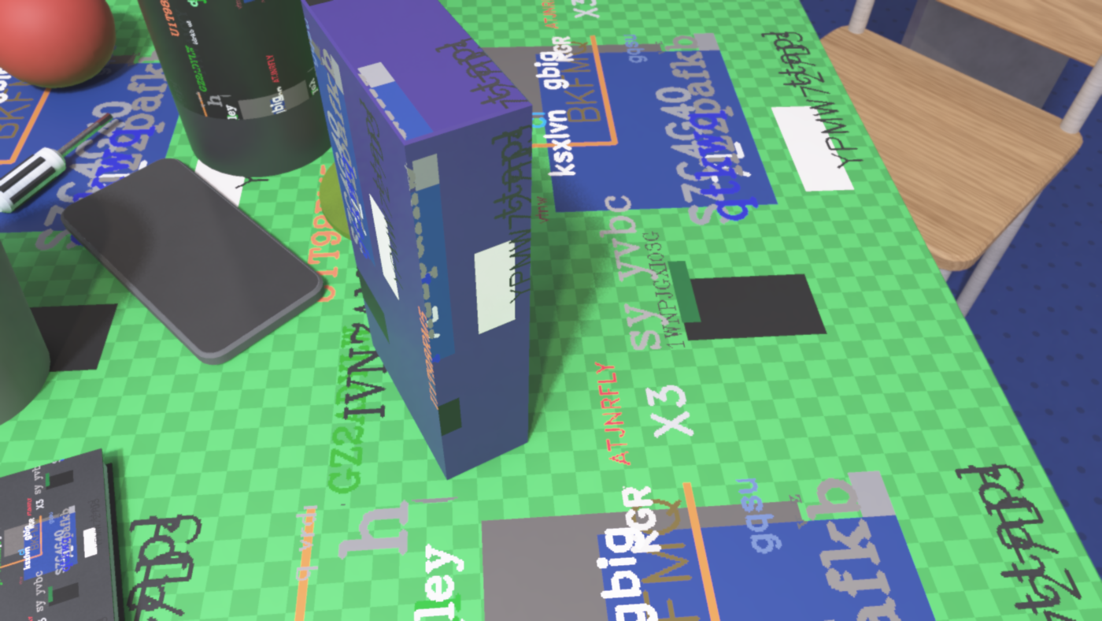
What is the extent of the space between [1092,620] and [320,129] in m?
0.437

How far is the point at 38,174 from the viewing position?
1.520 feet

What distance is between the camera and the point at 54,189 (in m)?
0.473

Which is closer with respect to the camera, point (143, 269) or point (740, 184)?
point (143, 269)

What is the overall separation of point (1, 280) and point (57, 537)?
10.5 cm

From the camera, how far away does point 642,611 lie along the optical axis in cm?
32.8

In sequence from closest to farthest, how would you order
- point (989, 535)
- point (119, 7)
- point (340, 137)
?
point (340, 137) < point (989, 535) < point (119, 7)

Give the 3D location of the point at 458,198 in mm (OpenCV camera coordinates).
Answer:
(-27, -33, 251)

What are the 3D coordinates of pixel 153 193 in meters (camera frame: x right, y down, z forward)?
(-0.215, -0.063, 0.461)

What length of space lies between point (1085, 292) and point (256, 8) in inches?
70.86

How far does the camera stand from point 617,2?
24.38 inches

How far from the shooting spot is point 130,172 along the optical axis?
0.484 meters

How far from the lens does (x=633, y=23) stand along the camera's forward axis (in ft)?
1.975

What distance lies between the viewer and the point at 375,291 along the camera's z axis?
1.139ft

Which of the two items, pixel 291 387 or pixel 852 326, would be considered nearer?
pixel 291 387

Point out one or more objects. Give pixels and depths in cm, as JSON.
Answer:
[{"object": "phone", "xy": [193, 258], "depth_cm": 43.1}, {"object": "box", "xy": [434, 214], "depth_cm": 25.0}]

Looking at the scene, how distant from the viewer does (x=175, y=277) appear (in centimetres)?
42.2

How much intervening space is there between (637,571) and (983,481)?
0.159 meters
